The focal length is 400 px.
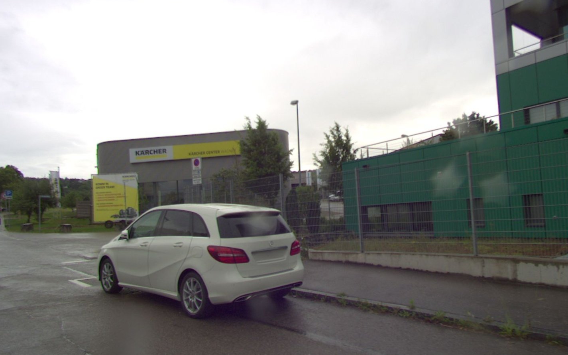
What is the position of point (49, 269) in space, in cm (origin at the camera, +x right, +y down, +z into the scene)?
(-674, 259, 1158)

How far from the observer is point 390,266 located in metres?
8.15

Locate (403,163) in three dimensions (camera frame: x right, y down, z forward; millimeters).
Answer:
(5185, -567, 17032)

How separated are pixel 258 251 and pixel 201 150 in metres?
37.8

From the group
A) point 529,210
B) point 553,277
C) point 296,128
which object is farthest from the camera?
point 296,128

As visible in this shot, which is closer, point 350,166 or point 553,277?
point 553,277

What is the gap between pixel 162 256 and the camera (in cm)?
589

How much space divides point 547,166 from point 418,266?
7.74 metres

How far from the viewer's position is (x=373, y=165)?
18.4 m

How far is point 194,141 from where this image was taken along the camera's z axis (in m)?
42.7

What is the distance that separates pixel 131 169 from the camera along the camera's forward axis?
43.2 meters

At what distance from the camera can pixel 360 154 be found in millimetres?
20107

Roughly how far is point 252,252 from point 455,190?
11994mm

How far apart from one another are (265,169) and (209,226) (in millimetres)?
14658

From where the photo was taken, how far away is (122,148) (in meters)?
43.4

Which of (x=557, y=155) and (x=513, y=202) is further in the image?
(x=513, y=202)

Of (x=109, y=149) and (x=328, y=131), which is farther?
(x=109, y=149)

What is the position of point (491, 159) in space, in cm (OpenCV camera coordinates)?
(738, -62, 1394)

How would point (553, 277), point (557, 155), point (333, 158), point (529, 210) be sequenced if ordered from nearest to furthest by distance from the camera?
point (553, 277), point (557, 155), point (529, 210), point (333, 158)

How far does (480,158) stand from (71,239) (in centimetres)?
2303

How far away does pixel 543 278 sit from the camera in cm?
613

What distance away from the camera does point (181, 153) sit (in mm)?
42368

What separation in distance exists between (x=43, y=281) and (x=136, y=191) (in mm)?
22440
